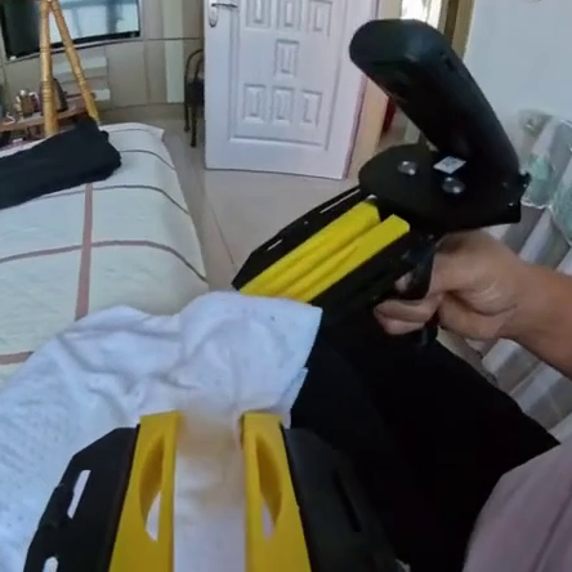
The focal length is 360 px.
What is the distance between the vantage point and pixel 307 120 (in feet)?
7.18

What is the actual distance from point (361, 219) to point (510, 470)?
0.28 meters

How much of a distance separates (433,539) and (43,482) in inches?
12.14

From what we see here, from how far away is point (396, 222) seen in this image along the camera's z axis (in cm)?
17.5

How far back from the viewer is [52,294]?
329 millimetres

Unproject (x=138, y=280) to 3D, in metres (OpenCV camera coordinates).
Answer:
(-0.153, -0.012, 0.370)

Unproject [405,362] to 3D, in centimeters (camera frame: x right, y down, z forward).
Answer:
(12.7, 7.2, 37.4)

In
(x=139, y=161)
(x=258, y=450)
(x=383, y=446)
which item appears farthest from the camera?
(x=139, y=161)

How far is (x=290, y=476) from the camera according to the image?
0.288 ft

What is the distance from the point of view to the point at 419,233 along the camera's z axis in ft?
0.56

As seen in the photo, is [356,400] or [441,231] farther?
[356,400]

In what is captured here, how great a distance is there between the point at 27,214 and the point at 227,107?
1.83 meters

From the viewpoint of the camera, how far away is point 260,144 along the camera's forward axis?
2.24 metres

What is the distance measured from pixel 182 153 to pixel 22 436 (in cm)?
257.5

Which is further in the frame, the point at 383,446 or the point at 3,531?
the point at 383,446

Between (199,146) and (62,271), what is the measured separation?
8.200ft

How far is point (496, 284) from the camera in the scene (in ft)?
0.64

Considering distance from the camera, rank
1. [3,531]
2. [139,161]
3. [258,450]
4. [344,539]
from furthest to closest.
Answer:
[139,161]
[3,531]
[258,450]
[344,539]

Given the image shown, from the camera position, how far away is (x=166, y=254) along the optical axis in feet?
1.41

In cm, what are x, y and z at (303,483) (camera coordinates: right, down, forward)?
(0.6, 4.9, 8.4)

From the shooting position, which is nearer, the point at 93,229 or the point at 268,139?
the point at 93,229

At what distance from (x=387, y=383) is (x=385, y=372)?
1.2 cm

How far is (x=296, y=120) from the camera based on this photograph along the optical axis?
218.2 centimetres
